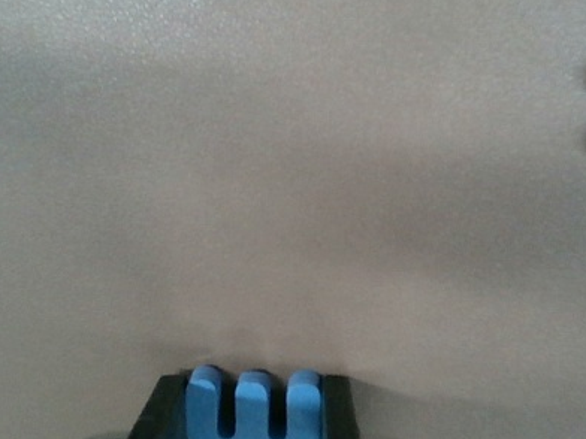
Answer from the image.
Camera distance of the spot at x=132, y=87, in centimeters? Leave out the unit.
14.3
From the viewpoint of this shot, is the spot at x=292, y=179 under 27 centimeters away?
Yes
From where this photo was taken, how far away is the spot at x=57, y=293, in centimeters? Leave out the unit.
15.9
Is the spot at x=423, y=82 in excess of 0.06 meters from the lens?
Yes
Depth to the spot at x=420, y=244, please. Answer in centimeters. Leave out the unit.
14.4
